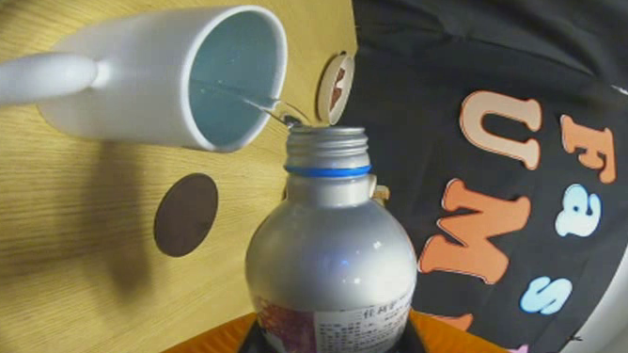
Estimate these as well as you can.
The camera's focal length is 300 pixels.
[request] distance camera the silver bottle at (x=332, y=259)
Give it in inches. Just the number.
[reply] 3.6
[request] Could you estimate how far the black booth cloth at (x=467, y=24) is from the camera (inches)? Just the number.
[reply] 33.4
[request] Hey, which is nearer the camera, the dark brown round coaster at (x=185, y=215) or the small round wooden disc at (x=335, y=87)?
[reply] dark brown round coaster
[request] Which object has the greater depth, the spot at (x=484, y=78) or the spot at (x=101, y=289)?
[reply] spot at (x=484, y=78)
[request] Is the distance from the camera to the spot at (x=193, y=213) smaller than the distance from the camera to the spot at (x=437, y=281)?
[reply] yep
[request] How far away does the spot at (x=366, y=11) sit from the point where this was shot (inches)? Just the number.
[reply] 36.9
[request] depth of the spot at (x=74, y=167)
Give it in inches. Just the number.
[reply] 6.0
